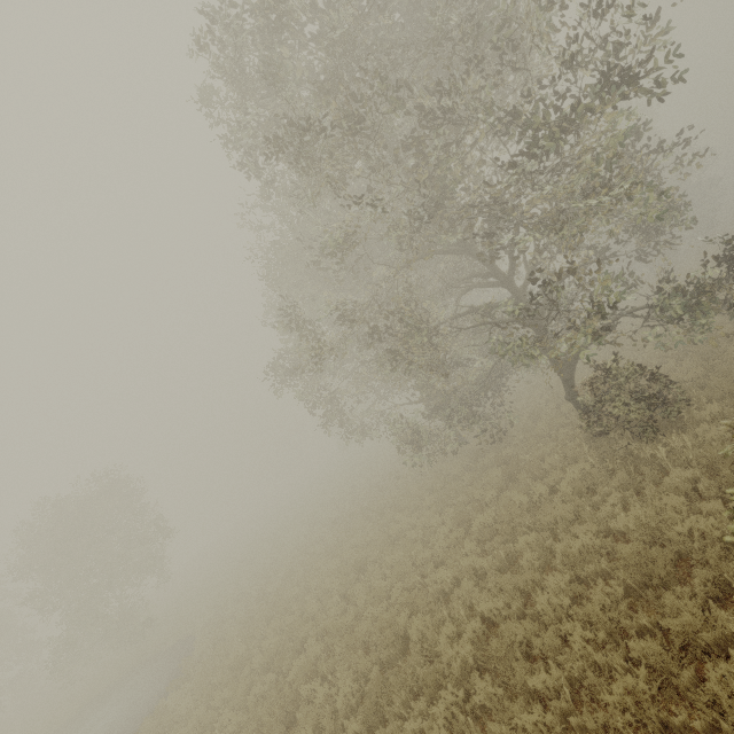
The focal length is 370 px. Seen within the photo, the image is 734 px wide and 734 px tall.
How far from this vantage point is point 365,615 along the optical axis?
10.4 metres

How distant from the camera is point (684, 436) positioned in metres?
8.48

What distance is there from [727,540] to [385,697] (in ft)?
21.2

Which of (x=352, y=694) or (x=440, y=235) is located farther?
(x=440, y=235)

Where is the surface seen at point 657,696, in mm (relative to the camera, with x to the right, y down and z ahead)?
(3651, 4141, 4609)

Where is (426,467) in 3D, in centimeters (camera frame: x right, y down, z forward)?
(335, 570, 2084)

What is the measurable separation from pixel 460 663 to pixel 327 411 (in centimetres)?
1383

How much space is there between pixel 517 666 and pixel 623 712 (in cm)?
145

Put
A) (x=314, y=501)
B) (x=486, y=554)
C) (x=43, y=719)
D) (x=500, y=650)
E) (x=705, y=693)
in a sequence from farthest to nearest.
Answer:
(x=314, y=501)
(x=43, y=719)
(x=486, y=554)
(x=500, y=650)
(x=705, y=693)

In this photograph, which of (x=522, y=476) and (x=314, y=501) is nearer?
(x=522, y=476)

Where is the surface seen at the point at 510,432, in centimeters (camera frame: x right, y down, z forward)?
(677, 310, 1725)

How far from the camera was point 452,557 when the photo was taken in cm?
1040

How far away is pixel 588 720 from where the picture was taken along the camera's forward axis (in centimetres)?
482

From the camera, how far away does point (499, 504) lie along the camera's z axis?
11266 mm

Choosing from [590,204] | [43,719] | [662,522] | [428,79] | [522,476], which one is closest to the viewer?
[662,522]

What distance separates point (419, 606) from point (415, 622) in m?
0.52

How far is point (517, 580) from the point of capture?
25.0 feet

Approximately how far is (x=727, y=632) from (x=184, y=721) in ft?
47.9

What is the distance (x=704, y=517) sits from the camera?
663cm

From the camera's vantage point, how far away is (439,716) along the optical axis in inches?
230

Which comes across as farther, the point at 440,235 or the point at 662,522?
the point at 440,235
